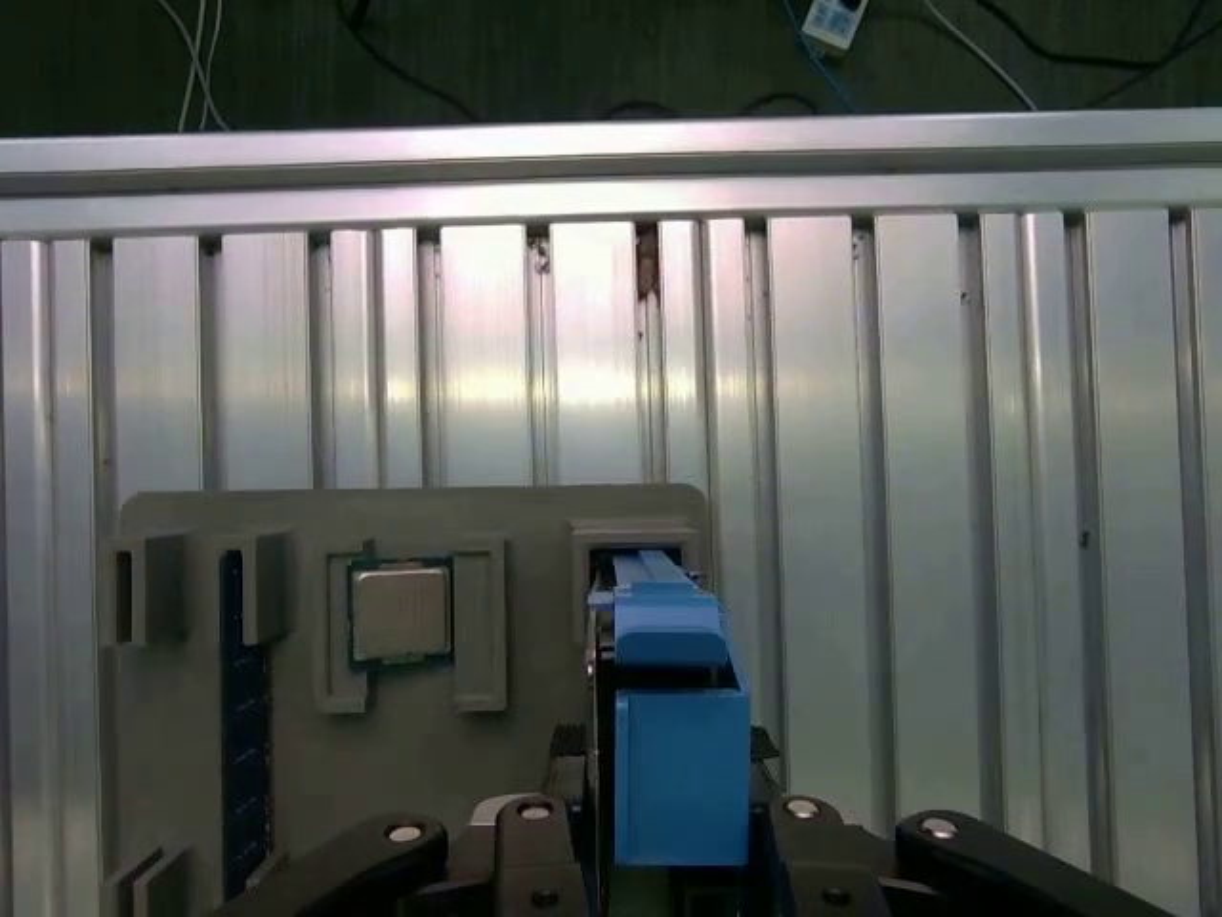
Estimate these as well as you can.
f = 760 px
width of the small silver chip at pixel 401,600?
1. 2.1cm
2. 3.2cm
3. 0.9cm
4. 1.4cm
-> 2
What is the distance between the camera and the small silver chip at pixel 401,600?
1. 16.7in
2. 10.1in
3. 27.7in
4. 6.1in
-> 2
